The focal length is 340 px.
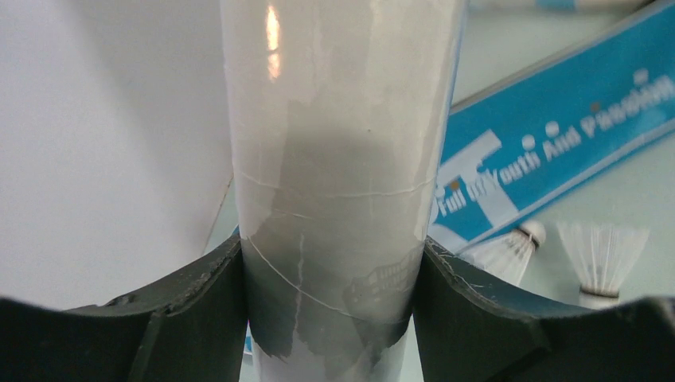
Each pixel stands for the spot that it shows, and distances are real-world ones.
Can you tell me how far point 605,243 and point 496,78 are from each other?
0.726ft

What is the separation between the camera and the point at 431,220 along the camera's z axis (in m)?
0.391

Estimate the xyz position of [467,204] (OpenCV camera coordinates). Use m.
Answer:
(0.137, 0.013, 0.367)

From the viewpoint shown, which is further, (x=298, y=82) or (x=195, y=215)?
(x=195, y=215)

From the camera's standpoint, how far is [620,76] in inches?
11.98

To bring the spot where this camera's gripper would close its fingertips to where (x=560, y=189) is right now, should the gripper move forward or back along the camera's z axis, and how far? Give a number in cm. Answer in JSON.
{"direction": "forward", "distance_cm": 17.2}

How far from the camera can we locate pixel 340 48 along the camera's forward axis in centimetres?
6.6

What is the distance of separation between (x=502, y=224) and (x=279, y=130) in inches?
12.46

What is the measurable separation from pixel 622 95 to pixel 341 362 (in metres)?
0.345

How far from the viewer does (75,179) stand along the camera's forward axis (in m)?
0.521

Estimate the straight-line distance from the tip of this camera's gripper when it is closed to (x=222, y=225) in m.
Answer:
0.566

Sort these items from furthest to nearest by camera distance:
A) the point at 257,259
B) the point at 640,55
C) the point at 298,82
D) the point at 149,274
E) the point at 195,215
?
the point at 195,215 → the point at 149,274 → the point at 640,55 → the point at 257,259 → the point at 298,82

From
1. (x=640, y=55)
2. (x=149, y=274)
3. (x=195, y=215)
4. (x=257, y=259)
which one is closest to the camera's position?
(x=257, y=259)

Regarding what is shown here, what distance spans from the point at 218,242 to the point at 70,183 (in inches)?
9.87

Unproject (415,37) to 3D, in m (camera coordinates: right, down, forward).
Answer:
(0.015, -0.031, 0.068)

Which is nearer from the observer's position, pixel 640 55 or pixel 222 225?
pixel 640 55

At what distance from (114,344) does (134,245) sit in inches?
24.86

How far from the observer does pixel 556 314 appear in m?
0.048

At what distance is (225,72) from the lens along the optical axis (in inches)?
3.22

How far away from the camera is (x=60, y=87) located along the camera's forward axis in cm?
49.9

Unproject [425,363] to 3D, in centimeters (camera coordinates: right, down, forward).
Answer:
(2.9, 5.8, 11.5)

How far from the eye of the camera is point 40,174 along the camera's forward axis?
1.607ft

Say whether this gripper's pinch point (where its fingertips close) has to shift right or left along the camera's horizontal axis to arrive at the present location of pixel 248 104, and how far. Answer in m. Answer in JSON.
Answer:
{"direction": "left", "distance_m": 0.018}

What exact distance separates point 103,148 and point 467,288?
0.625 m

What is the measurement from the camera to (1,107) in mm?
456

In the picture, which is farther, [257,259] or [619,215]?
[619,215]

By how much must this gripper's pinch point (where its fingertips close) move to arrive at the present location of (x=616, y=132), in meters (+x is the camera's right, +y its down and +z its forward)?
(0.244, -0.070, 0.147)
